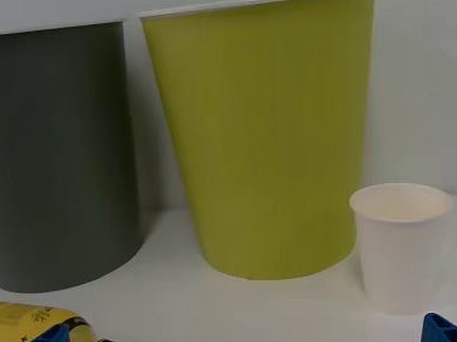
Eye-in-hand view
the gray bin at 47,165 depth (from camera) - 15.6 inches
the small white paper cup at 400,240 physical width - 2.3 inches
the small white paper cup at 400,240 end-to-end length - 3.9 inches
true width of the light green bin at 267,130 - 6.4 inches
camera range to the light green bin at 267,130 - 14.3 inches
